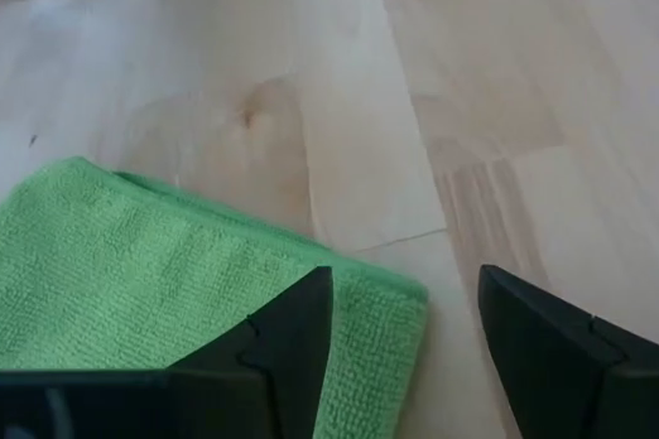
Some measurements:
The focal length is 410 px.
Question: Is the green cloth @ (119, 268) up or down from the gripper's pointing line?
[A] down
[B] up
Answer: A

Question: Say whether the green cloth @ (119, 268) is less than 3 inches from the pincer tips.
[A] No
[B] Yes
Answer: A

